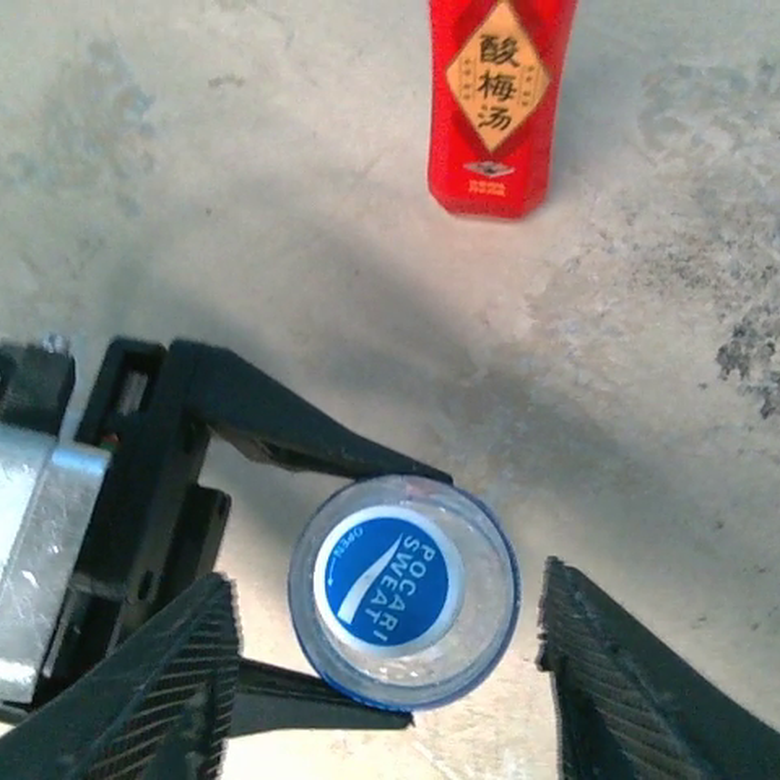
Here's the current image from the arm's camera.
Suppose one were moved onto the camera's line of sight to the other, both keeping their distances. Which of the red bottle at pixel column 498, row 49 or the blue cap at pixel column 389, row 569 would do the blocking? the blue cap
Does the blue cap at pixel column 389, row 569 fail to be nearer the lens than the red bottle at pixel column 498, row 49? no
